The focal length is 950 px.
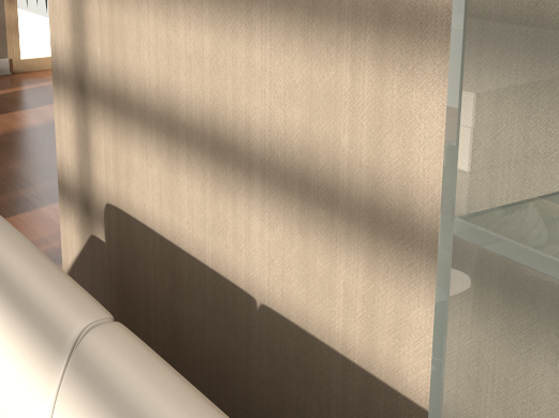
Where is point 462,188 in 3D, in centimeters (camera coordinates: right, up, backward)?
(9, 1, -48)

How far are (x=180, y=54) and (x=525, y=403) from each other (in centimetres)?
155

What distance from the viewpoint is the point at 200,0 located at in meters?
1.89

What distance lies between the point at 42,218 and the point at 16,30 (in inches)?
135

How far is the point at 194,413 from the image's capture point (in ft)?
4.37

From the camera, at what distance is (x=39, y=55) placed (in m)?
7.33

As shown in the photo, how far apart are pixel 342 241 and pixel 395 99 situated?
30 centimetres

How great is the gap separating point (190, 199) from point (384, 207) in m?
0.66

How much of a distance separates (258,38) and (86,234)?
3.60ft

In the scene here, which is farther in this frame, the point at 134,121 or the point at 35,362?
the point at 134,121

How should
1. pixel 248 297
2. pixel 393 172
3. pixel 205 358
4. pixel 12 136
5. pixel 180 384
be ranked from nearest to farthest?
pixel 180 384 < pixel 393 172 < pixel 248 297 < pixel 205 358 < pixel 12 136

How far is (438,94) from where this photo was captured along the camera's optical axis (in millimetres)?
1375

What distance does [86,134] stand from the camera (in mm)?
2518

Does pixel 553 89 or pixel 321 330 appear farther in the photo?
pixel 321 330

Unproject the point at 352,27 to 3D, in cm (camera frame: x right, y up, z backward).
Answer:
(12, 29, -151)

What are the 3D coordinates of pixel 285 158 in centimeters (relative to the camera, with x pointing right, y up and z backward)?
(1, 9, -174)

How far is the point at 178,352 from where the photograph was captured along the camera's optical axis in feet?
7.45

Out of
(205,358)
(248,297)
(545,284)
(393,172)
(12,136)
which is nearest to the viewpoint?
(545,284)

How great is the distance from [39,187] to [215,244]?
9.16 feet

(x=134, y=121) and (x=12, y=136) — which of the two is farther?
(x=12, y=136)

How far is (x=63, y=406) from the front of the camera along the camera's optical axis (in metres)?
1.55

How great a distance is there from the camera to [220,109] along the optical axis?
190 cm

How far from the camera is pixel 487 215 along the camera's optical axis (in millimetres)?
479
